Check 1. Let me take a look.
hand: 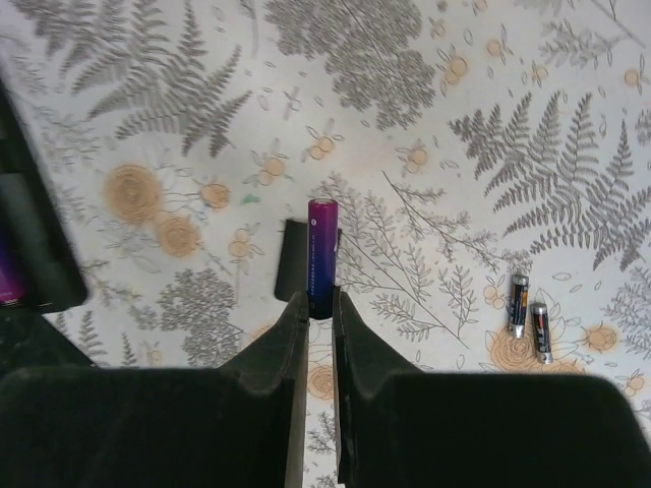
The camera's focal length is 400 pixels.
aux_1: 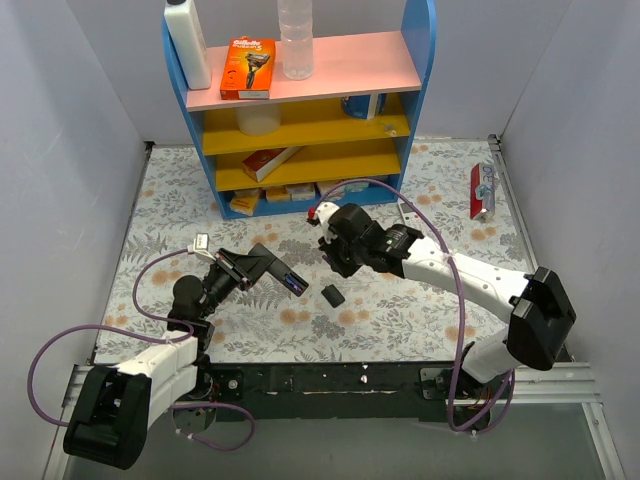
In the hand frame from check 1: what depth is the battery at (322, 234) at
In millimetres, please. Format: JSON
{"value_mm": 132}
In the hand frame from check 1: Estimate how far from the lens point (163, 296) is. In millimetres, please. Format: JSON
{"value_mm": 281}
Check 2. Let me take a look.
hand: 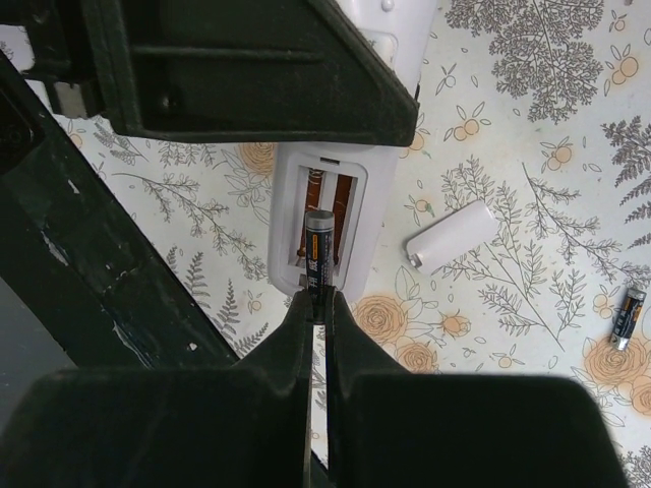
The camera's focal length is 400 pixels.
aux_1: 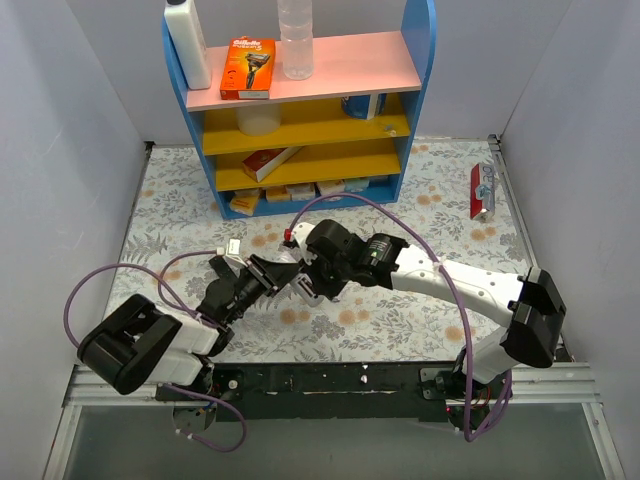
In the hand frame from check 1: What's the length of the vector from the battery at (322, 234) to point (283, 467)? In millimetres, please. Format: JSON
{"value_mm": 80}
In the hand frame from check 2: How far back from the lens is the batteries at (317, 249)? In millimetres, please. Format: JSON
{"value_mm": 133}
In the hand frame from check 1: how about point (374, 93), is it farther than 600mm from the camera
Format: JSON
{"value": false}
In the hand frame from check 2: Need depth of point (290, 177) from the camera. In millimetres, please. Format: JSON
{"value_mm": 143}
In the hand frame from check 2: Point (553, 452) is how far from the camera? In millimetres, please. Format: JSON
{"value_mm": 30}
